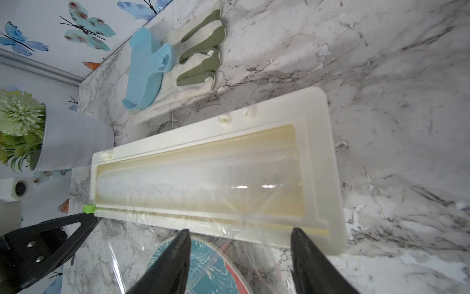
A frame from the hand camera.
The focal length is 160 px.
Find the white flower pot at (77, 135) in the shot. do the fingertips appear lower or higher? lower
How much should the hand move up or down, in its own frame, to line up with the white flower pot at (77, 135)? 43 mm down
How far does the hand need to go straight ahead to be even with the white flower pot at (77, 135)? 241 mm
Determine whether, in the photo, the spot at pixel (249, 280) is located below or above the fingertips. below
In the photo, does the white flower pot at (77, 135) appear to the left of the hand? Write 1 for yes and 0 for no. 1
